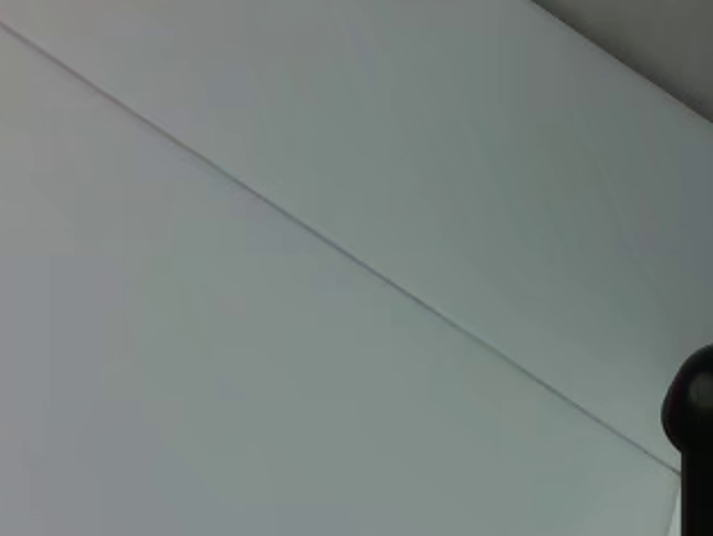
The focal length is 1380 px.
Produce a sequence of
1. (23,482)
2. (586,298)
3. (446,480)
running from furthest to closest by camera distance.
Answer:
(586,298) > (446,480) > (23,482)

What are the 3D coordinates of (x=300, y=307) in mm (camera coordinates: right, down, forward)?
(-30, 21, 733)

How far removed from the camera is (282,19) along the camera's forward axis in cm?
89.9

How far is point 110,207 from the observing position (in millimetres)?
711

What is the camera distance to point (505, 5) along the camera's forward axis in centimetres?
105.5

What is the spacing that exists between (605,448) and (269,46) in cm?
32.3

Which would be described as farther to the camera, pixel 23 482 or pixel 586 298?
pixel 586 298

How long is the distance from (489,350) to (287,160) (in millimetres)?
161

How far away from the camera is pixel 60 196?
700 millimetres

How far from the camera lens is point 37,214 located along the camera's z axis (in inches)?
26.95

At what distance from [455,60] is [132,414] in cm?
43.5

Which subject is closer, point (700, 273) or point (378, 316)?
point (378, 316)

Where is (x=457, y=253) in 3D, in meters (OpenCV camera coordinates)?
(0.061, -0.009, 0.832)

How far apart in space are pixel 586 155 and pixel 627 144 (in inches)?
2.17

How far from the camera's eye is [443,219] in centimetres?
84.8

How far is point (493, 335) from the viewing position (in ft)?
2.621

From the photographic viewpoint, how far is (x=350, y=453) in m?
0.683

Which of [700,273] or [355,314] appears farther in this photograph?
[700,273]

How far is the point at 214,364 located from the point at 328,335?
77 mm

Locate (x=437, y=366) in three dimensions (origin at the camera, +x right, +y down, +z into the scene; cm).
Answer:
(4.4, 5.4, 75.7)

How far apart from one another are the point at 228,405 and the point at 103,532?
10.3 cm

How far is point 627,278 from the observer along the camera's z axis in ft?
2.966

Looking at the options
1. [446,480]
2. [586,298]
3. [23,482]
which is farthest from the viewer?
[586,298]
